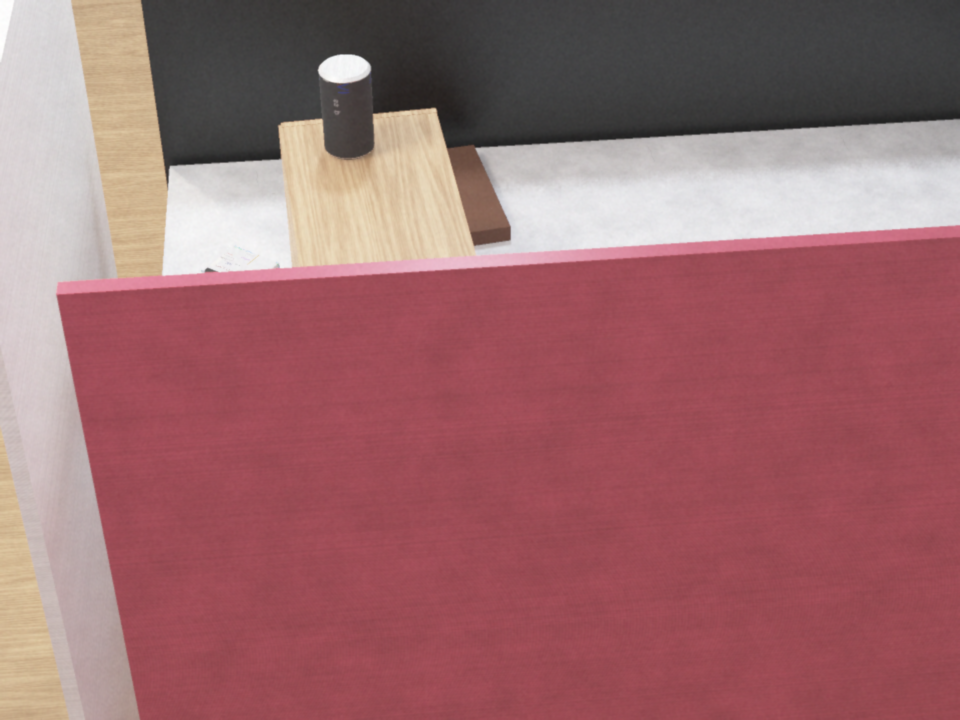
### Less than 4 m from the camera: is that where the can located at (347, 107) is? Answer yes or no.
yes

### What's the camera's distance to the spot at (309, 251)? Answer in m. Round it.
2.2

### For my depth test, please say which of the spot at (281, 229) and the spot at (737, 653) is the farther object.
spot at (281, 229)

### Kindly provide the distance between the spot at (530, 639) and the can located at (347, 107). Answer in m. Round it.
0.7

